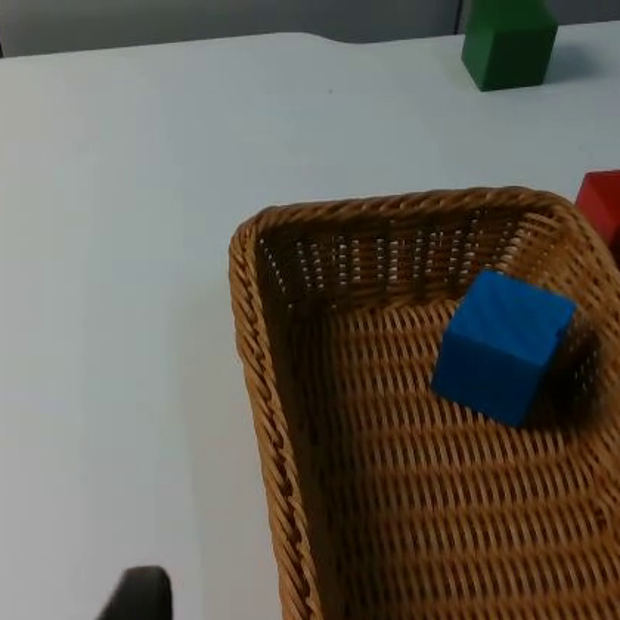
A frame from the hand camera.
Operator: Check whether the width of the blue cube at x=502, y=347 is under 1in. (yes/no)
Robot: no
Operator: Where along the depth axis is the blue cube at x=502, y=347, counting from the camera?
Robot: ~43.9cm
